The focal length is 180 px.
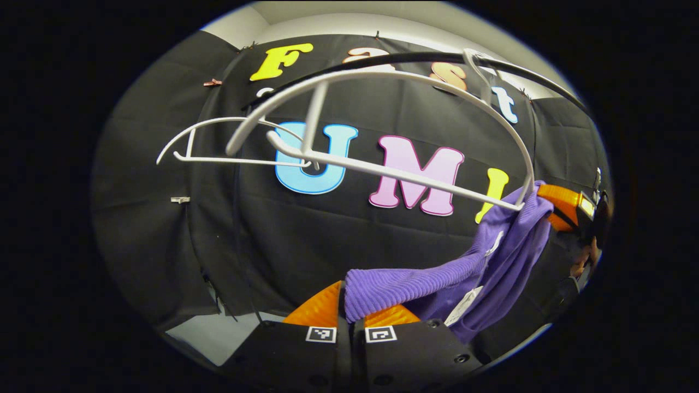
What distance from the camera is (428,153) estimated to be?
0.559 metres

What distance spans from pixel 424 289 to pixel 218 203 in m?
0.861

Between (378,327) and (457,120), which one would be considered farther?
(457,120)

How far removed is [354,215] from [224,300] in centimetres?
105.2

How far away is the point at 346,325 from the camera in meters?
0.068

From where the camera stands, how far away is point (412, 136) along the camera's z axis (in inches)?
21.93

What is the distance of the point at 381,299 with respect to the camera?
8.4cm

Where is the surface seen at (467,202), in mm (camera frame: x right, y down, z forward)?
(434, 12, 526)

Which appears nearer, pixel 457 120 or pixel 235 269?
pixel 457 120

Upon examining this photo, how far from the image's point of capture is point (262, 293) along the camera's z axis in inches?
29.00

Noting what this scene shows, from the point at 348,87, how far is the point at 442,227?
0.705m

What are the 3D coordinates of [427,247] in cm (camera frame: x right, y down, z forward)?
(29.7, 20.2, 57.9)

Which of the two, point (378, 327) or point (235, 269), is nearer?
point (378, 327)

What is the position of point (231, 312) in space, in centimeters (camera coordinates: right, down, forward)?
(-77.0, 84.9, 72.2)

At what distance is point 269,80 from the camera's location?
0.553m

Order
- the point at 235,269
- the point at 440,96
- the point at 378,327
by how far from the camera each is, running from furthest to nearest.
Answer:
the point at 235,269, the point at 440,96, the point at 378,327

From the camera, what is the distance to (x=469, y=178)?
0.538 meters

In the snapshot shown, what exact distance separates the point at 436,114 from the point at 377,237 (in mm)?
577

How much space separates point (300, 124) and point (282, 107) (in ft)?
0.471

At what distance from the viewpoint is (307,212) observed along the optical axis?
62.3cm

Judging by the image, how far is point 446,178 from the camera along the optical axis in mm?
558

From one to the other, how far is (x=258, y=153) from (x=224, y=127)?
25.9 centimetres

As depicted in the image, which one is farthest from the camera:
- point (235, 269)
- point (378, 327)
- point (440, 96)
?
point (235, 269)
